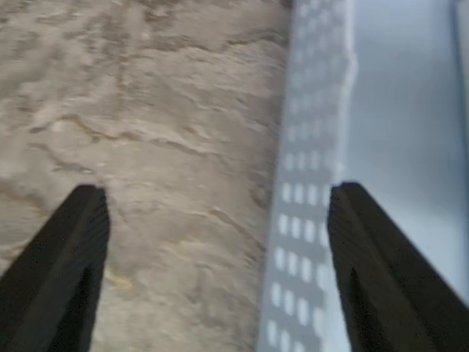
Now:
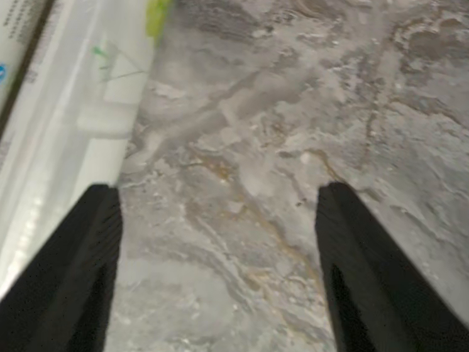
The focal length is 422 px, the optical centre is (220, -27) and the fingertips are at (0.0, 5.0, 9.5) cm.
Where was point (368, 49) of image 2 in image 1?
[111, 11]
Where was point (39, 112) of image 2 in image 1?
out of view
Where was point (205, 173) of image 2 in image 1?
out of view
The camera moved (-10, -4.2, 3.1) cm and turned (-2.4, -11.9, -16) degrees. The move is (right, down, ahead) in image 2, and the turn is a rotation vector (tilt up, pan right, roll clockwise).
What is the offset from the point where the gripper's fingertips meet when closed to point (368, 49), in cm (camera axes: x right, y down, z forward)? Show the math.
Same point in image 1: (111, 11)
Lens distortion: small
Without the rotation = (111, 11) rotated by (2.4, 11.9, 16) degrees = (196, -26)
Shift in x = 196 − 368 = -172 px
Pixels from centre = 196 − 220 = -24 px
Depth = (focal length × move right − pixels from centre × move ahead) ÷ shift = (422 × (-10) − (-24) × 3.1) ÷ (-172) = (-4220 − (-74.4)) ÷ (-172) = -4145.6 ÷ (-172) = 24.1 cm
Right of the camera ≈ 8.5 cm
Down from the camera ≈ 4.1 cm
From the fingertips = (right, down, depth) − fingertips = (8.5, 4.1, 24.1) − (0.0, 5.0, 9.5) = (8.5, -0.9, 14.6) cm
Would closing now pinch that exact spot? no
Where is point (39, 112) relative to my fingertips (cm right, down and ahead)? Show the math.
Same point in image 1: out of view, so can't triangulate
Estimated depth ≈ 16.5 cm
Right of the camera ≈ -7.0 cm
Down from the camera ≈ 5.1 cm
From the fingertips = (right, down, depth) − fingertips = (-7.0, 5.1, 16.5) − (0.0, 5.0, 9.5) = (-7.0, 0.1, 7.0) cm
Would closing now pinch that exact spot? no
